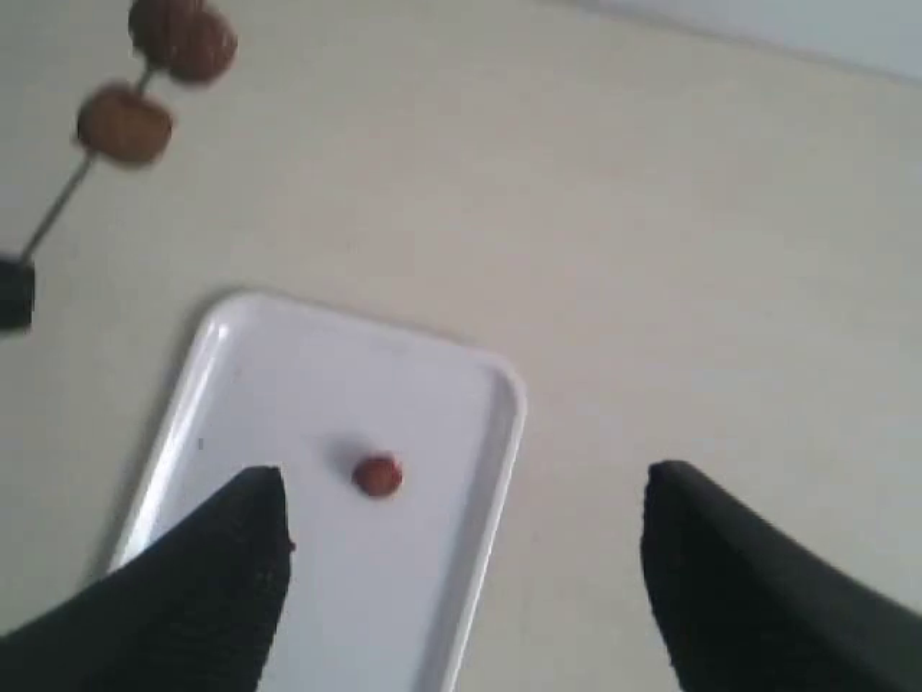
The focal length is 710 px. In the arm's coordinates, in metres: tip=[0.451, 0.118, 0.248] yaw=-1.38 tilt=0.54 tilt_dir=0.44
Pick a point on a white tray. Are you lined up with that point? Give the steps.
White tray: pixel (298, 388)
Where the gripper would land: (522, 461)
Error right in the image ≈ -0.128 m
Error up in the image ≈ 0.038 m
Image right, in the arm's axes = (cos(yaw), sin(yaw)) = (cos(-1.38), sin(-1.38)) = (0.190, -0.982)
Image up, in the arm's axes = (-sin(yaw), cos(yaw)) = (0.982, 0.190)
Move = error right × image right + error up × image up = -0.128 × (0.190, -0.982) + 0.038 × (0.982, 0.190) = (0.013, 0.133) m
New position = tip + move = (0.451, 0.118) + (0.013, 0.133) = (0.464, 0.251) m
Distance to move = √(0.013² + 0.133²) = 0.134 m
Lined up (within 0.02 m)? 0.134 ≥ 0.02, so no
